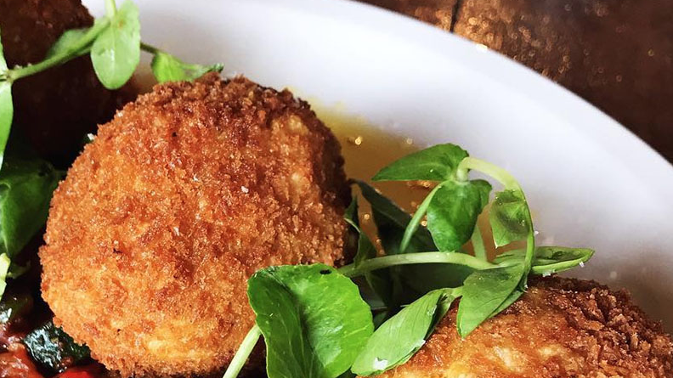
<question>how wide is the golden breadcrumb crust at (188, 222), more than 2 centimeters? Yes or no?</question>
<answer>yes</answer>
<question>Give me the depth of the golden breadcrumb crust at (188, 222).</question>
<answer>19.7 centimeters</answer>
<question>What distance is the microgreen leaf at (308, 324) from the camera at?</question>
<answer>19.1 centimeters</answer>
